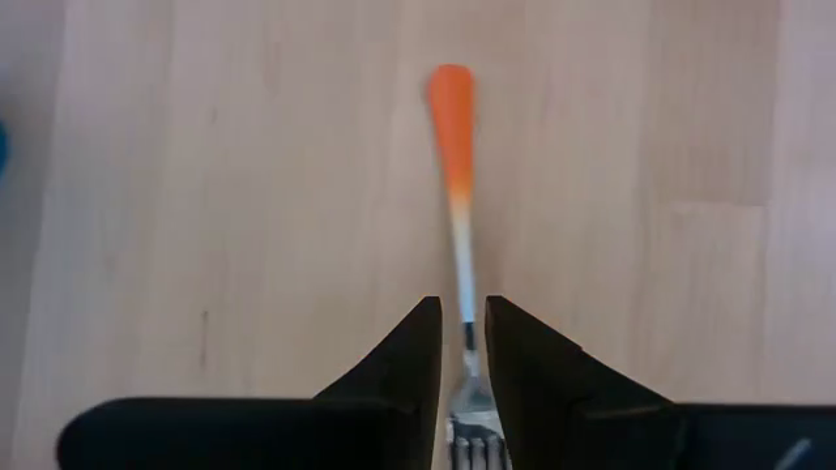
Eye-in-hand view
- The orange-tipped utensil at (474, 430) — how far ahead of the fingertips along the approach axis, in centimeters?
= 2.2
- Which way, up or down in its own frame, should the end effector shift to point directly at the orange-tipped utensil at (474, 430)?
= down
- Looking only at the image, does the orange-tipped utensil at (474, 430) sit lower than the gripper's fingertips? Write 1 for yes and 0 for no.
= 1
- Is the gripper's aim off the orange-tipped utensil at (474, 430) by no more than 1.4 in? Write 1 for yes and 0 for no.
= 0
